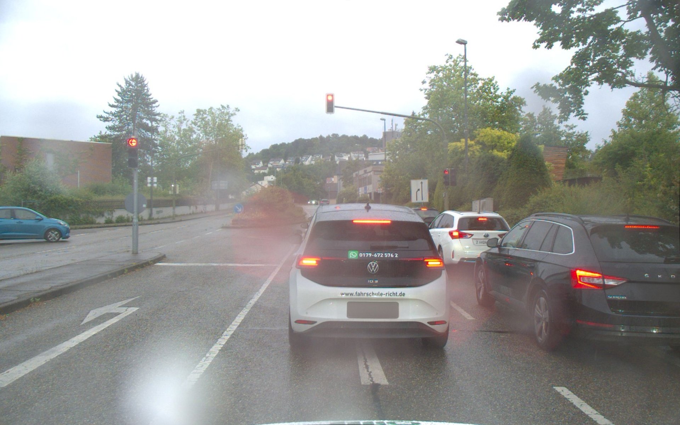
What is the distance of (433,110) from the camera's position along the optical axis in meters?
60.1

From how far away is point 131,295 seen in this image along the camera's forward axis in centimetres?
974

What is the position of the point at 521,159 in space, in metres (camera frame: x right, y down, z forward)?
(8.04, -2.14, 26.12)

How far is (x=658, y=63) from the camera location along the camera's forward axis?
517 inches

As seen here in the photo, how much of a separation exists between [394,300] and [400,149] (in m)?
53.5

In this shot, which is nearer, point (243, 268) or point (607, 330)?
point (607, 330)

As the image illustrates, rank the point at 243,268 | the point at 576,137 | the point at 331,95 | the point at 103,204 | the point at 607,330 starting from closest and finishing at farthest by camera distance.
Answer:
the point at 607,330, the point at 243,268, the point at 331,95, the point at 103,204, the point at 576,137

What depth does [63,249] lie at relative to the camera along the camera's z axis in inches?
816

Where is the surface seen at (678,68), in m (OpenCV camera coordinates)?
(6.87, -2.77, 11.81)

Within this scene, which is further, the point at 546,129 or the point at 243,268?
the point at 546,129

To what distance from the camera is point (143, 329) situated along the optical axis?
7.25m

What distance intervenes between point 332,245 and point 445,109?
161 ft

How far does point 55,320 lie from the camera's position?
777 centimetres

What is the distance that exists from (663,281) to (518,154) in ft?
71.6

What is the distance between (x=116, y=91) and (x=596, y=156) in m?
70.8

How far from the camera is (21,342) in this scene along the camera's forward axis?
6.35m

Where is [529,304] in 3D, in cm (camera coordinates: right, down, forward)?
(228, 112, 707)

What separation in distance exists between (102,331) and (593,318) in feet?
18.4

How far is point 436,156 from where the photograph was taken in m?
46.6

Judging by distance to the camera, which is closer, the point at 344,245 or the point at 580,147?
the point at 344,245

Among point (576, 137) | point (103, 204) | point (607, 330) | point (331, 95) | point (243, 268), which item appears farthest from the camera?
point (576, 137)

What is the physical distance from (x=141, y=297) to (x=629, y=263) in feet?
24.3

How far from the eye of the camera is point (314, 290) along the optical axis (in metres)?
5.77
